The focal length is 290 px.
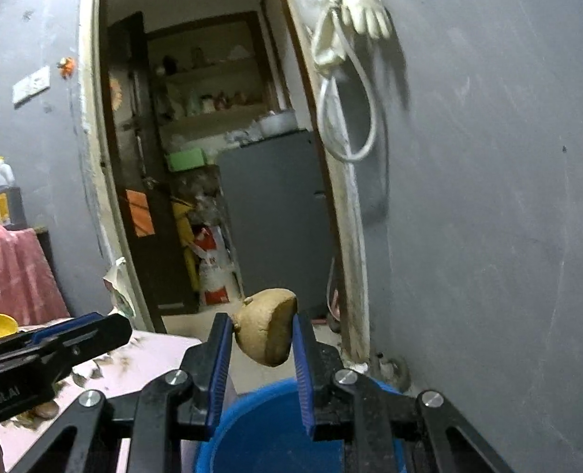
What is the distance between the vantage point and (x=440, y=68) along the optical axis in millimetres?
456

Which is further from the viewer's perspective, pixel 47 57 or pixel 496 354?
pixel 47 57

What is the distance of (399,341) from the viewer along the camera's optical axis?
897 millimetres

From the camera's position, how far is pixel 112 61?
123.6cm

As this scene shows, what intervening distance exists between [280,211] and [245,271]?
0.967 ft

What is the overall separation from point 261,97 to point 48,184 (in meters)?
1.660

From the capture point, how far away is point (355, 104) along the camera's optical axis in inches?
30.75

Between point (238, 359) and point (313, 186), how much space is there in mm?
820

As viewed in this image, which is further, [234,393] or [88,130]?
[88,130]

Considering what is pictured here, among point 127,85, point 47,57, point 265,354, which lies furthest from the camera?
point 127,85

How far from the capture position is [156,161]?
1.481m

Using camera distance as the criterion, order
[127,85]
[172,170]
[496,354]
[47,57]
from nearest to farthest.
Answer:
[496,354] → [47,57] → [127,85] → [172,170]

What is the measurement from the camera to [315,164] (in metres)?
1.210

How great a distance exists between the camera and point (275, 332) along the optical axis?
115 mm

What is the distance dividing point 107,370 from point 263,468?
299mm

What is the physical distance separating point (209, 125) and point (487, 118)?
1.937m

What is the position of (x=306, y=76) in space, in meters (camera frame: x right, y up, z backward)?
(0.061, 0.527, -0.846)

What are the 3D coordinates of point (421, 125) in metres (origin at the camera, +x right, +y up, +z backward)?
(0.308, 0.258, -0.589)

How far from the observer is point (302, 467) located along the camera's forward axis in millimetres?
400

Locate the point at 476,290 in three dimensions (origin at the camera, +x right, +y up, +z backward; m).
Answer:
(0.397, -0.108, -0.511)

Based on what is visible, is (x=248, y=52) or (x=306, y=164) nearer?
(x=306, y=164)

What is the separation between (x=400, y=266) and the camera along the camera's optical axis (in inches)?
32.80

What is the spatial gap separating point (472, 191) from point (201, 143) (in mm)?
1907
